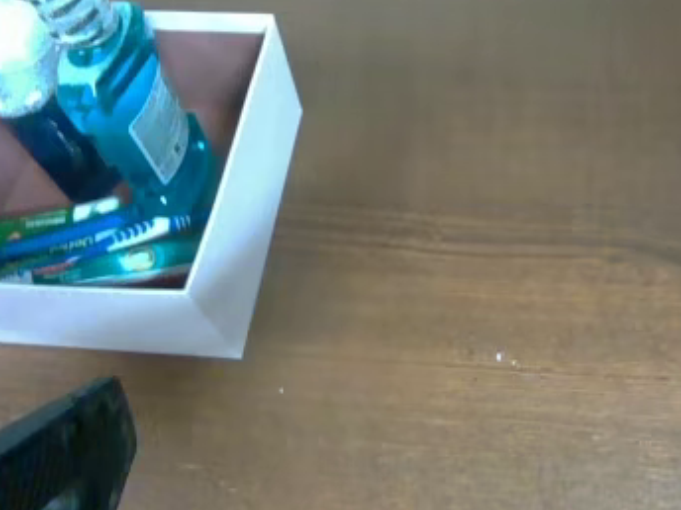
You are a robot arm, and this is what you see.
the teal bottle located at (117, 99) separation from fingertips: 30 centimetres
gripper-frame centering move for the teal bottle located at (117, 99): left by 17 centimetres / down by 3 centimetres
